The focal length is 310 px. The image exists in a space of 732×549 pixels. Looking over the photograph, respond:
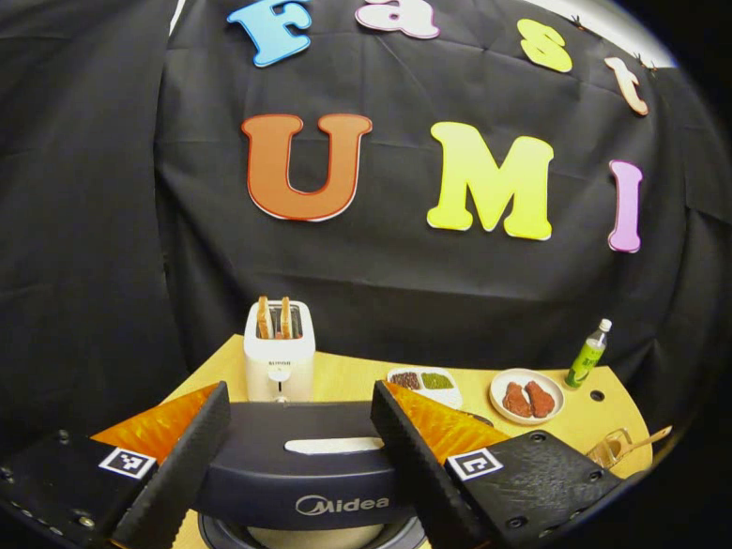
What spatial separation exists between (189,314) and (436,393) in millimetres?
708

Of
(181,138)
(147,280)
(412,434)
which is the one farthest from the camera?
(147,280)

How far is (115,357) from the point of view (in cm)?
57.7

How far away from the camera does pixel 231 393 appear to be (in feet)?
1.656

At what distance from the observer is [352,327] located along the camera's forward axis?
757 millimetres

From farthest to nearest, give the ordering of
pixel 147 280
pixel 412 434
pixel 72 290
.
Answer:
pixel 147 280
pixel 72 290
pixel 412 434

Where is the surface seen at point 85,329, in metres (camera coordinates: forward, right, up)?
(0.488, -0.687, -0.172)

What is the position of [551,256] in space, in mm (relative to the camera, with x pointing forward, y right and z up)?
(679, 495, 47)

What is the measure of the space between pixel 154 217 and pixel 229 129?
1.079 feet

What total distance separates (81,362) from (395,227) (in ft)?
2.987

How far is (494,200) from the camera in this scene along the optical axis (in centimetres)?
65.7

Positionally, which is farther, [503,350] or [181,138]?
[503,350]

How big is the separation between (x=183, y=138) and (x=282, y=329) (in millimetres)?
601

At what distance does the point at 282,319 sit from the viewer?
513 millimetres

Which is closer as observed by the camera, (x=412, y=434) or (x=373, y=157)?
(x=412, y=434)

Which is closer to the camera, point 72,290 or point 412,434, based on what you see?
point 412,434

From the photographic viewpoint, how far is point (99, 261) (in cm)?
50.8

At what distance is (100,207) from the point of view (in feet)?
1.573

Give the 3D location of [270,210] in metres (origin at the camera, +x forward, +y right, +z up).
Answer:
(0.667, -0.223, 0.173)

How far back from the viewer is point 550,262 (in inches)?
26.88

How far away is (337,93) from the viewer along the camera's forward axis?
0.583 meters

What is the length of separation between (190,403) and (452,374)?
660 mm

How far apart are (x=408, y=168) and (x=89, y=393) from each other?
1088 millimetres
